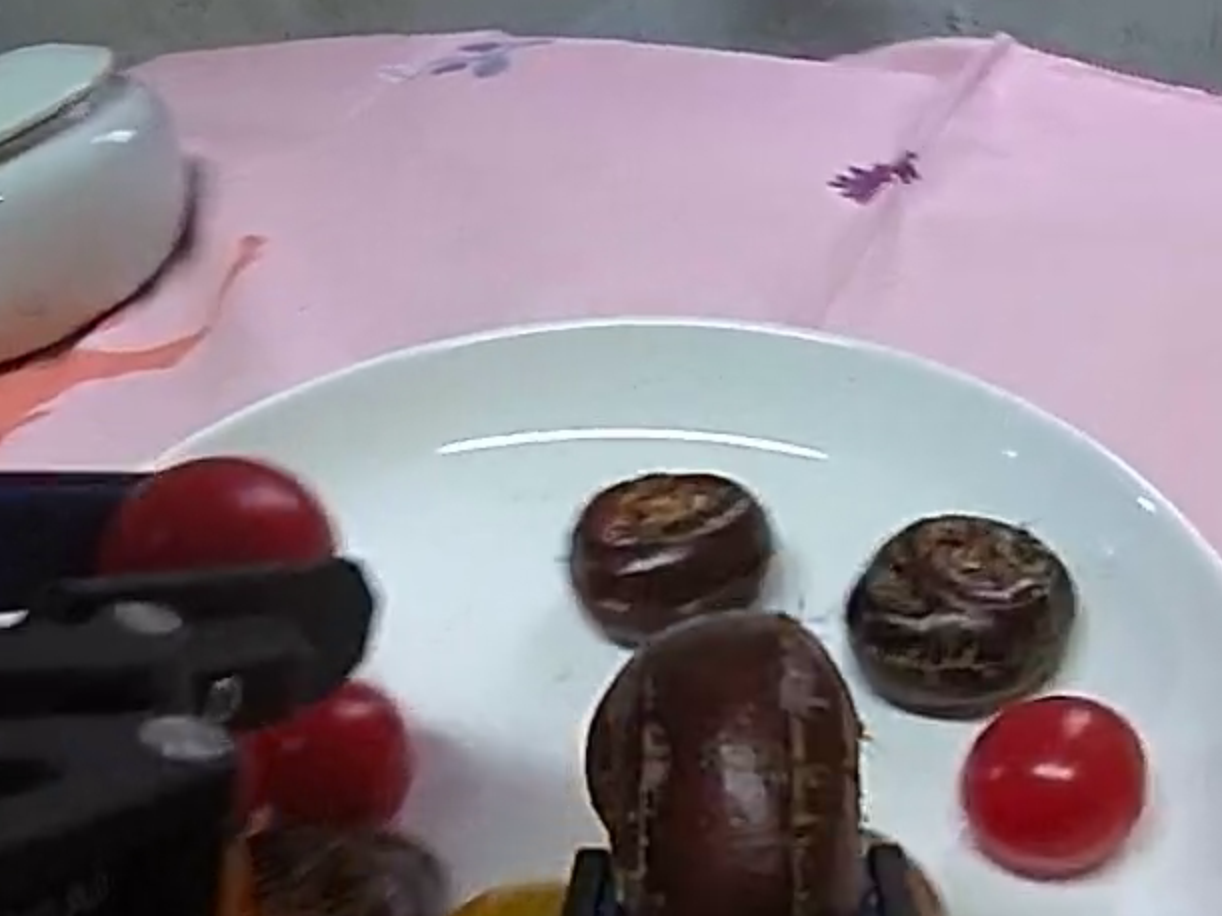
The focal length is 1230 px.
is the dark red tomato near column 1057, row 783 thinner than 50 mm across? yes
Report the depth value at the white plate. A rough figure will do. 279 mm
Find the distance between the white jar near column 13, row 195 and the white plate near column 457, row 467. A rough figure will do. 203 mm
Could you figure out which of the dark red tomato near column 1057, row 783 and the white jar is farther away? the white jar
